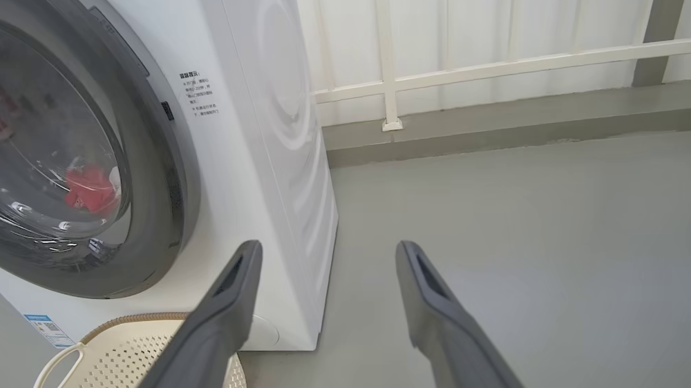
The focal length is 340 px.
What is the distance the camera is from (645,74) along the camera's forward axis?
131.7 centimetres

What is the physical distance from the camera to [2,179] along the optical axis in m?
0.485

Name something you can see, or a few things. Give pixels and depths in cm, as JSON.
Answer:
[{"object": "white railing", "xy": [499, 69], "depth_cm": 123.4}, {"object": "low kerb", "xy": [533, 119], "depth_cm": 119.9}]

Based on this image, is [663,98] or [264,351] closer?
[264,351]

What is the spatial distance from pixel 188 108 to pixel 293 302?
1.046 feet

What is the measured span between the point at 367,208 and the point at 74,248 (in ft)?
2.380

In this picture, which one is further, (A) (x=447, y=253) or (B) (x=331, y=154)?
(B) (x=331, y=154)

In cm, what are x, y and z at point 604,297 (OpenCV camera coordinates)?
(47.5, 19.2, 63.5)

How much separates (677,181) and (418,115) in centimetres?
81.5

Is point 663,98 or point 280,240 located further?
point 663,98

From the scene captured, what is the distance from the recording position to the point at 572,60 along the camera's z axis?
3.899 feet

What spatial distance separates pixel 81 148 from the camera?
531mm

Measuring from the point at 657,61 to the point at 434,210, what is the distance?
3.490 feet

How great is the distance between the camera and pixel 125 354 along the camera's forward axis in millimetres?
572

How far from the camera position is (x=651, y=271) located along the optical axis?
0.669 meters

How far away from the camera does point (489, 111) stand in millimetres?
1332

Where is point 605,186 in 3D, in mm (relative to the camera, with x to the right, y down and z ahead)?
(685, -19, 940)

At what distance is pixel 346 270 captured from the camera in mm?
798
